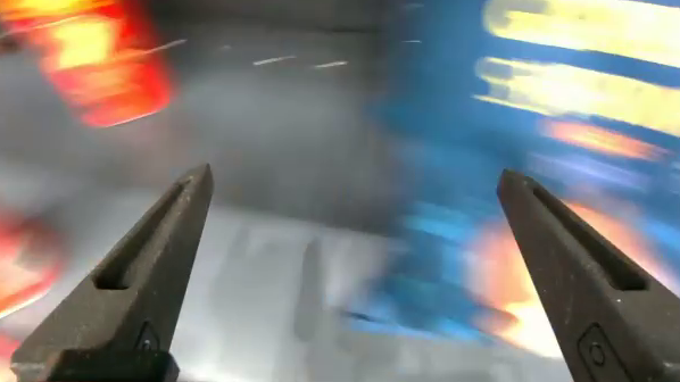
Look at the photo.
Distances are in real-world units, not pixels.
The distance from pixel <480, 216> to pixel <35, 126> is 17.4 inches.
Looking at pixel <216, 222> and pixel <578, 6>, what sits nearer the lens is pixel <578, 6>.
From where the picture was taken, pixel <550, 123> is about 8.9 inches away.
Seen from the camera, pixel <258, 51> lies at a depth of 16.0 inches.
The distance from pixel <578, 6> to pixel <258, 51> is 11.9 inches.
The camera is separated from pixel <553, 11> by 8.1 inches.
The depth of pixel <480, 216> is 9.4 inches.
